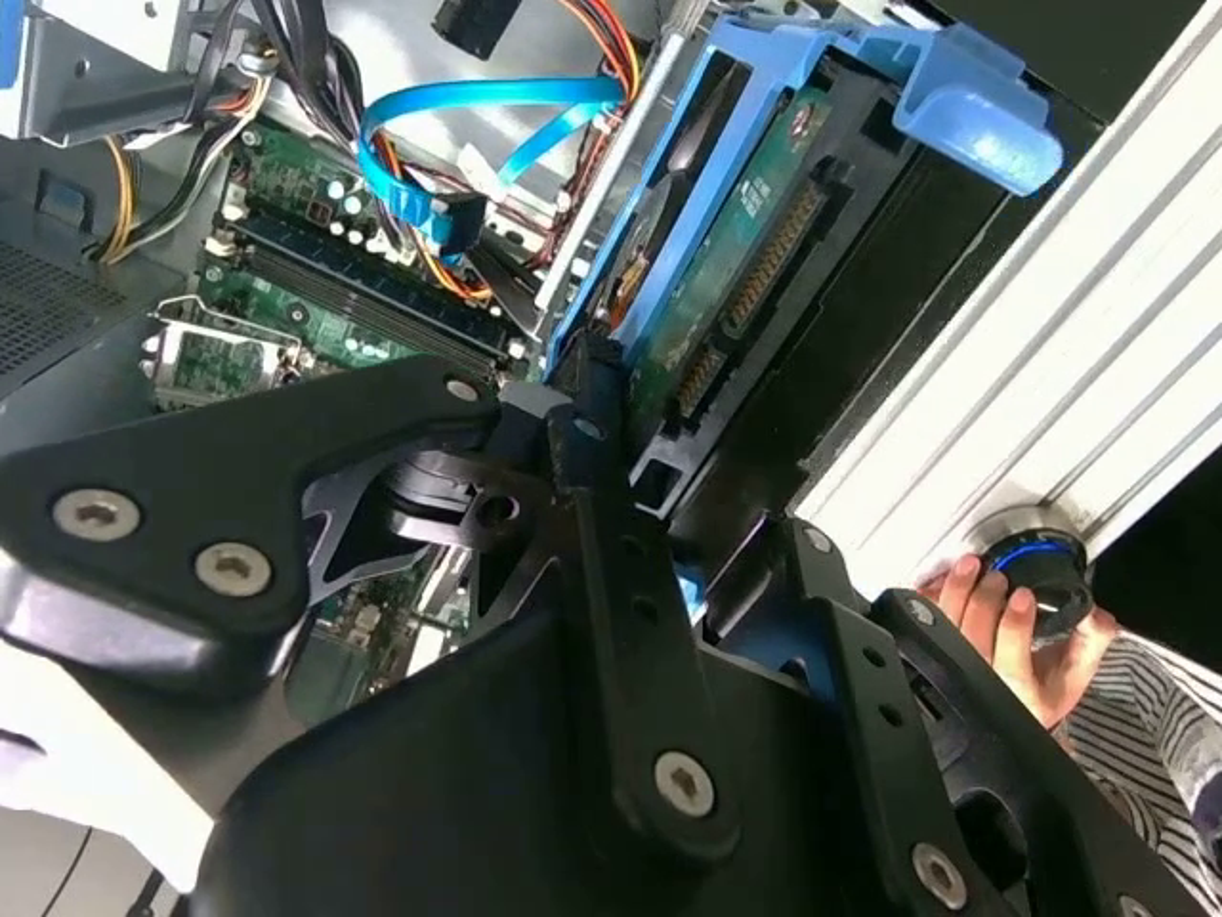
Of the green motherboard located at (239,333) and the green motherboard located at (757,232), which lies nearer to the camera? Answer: the green motherboard located at (757,232)
